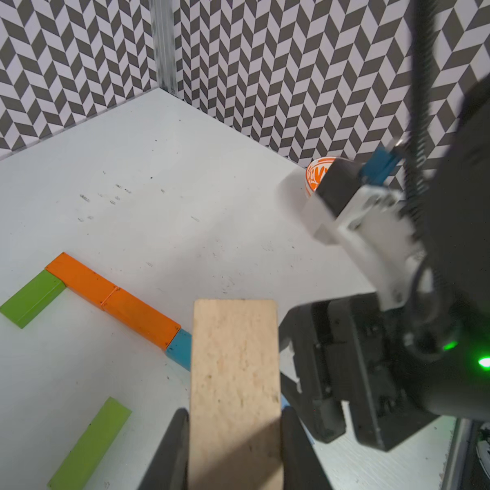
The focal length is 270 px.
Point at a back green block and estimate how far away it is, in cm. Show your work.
Location: (44, 288)
Opposite edges: (22, 287), (42, 309)
Apparent size = √((42 - 22)² + (309 - 287)²) = 30 px
Actual size ≈ 3.3 cm
Depth = focal length × actual size / apparent size = 270 × 3.3 / 30 = 29.7 cm
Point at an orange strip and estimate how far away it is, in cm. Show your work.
Location: (79, 278)
Opposite edges: (53, 260), (172, 338)
Apparent size = √((172 - 53)² + (338 - 260)²) = 142 px
Actual size ≈ 17.2 cm
Depth = focal length × actual size / apparent size = 270 × 17.2 / 142 = 32.7 cm
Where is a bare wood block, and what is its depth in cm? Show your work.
Location: (234, 399)
Opposite edges: (191, 394), (279, 394)
Apparent size = 279 - 191 = 88 px
Actual size ≈ 2.8 cm
Depth = focal length × actual size / apparent size = 270 × 2.8 / 88 = 8.6 cm
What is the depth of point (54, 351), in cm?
28.9
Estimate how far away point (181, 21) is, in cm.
56.4
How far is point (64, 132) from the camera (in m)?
0.494
